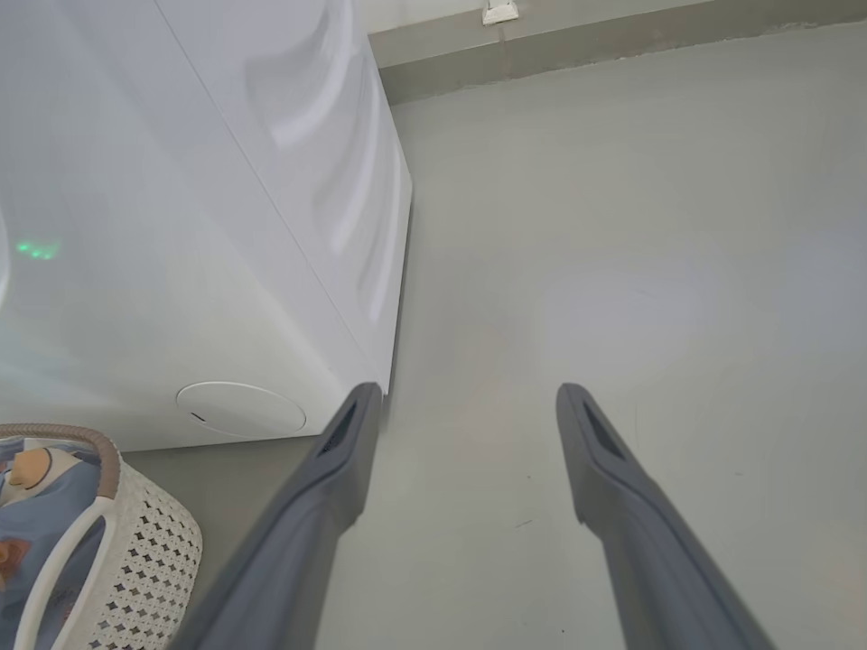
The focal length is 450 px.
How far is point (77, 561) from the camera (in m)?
0.28
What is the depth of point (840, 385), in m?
0.37
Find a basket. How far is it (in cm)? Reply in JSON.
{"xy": [147, 552], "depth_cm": 32.5}
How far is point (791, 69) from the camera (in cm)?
68.6
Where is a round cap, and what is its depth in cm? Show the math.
Position in the image: (239, 408)
Endpoints: (180, 390), (300, 430)
Size in pixels = sqrt((300 - 180)^2 + (430 - 390)^2) = 126 px
Real size: about 10.5 cm
Distance from the camera = focal length * real size / size in pixels = 450 * 10.5 / 126 = 37.5 cm
